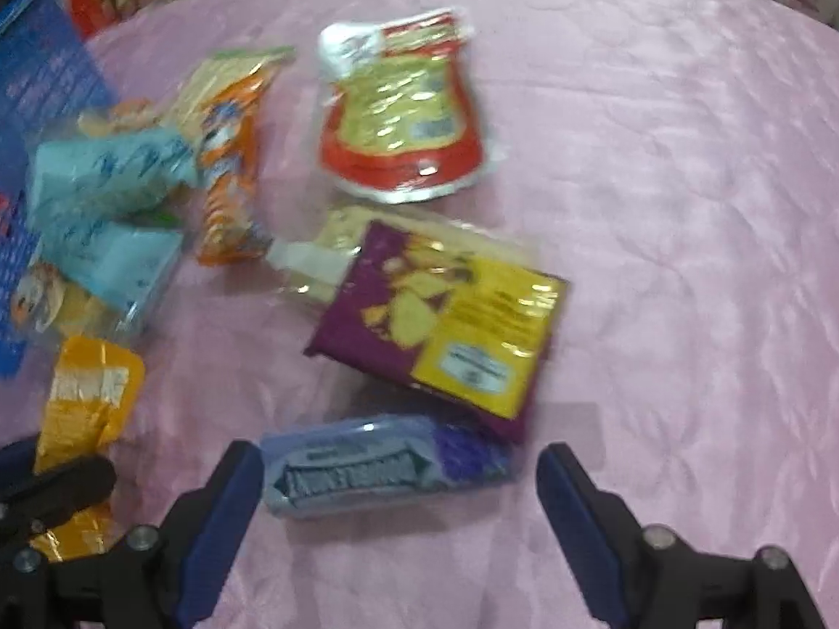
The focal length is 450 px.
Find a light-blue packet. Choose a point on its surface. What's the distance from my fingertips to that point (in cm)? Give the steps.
Where the fingertips would meet: pixel (402, 453), depth ≈ 12.9 cm
Light-blue packet: pixel (390, 458), depth ≈ 12.9 cm
Forward = object depth - fingertip depth = 12.9 - 12.9 = 0.0 cm
Right of the fingertips ≈ -0.3 cm
Down from the fingertips ≈ 0.1 cm
Total distance = sqrt(forward^2 + right^2 + down^2) = sqrt(0.0^2 + (-0.3)^2 + 0.1^2) = 0.3 cm
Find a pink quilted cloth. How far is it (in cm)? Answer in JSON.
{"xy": [745, 202], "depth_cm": 15.0}
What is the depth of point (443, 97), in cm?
18.0
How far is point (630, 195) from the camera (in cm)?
16.1
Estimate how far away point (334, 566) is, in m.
0.134
